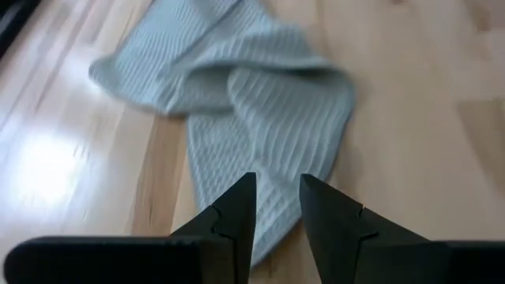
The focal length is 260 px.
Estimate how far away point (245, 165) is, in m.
0.217
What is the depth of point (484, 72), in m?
0.206
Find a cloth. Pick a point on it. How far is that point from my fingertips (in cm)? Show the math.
Where the fingertips would meet: at (278, 189), depth ≈ 11.0 cm
Cloth: at (219, 65), depth ≈ 26.6 cm
Ahead = object depth − fingertip depth = 26.6 − 11.0 = 15.6 cm
Right of the fingertips ≈ -4.6 cm
Down from the fingertips ≈ -10.1 cm
Total distance = √(ahead² + right² + down²) = √(15.6² + (-4.6)² + (-10.1)²) = 19.1 cm
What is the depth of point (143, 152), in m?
0.251
